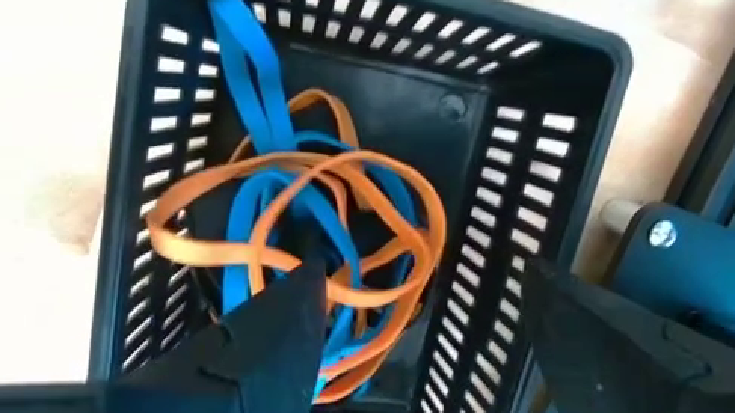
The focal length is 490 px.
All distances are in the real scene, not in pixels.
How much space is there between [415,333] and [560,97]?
10.0cm

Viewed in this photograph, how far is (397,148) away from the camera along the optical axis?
6.52 inches

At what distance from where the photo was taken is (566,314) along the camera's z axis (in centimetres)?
8.6

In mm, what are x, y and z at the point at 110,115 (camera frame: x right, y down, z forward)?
(-79, -28, 153)

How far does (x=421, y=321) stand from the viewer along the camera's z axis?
18.3cm

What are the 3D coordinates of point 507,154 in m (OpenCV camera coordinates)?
(0.044, -0.016, 0.152)

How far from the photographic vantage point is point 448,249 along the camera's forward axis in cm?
17.5

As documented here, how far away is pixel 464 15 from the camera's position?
0.11 m

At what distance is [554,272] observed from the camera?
98 millimetres

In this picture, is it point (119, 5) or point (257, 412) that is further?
point (119, 5)

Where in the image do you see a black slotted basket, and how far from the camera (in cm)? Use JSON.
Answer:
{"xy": [509, 109], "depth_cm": 15.5}

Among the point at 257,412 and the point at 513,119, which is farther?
the point at 513,119

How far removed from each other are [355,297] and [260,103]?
0.210 feet

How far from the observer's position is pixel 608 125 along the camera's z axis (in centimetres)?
11.8

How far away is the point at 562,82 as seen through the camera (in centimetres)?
13.1

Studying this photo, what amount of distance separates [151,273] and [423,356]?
0.10m

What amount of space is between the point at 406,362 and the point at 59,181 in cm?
13.4

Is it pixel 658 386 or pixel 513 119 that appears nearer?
pixel 658 386
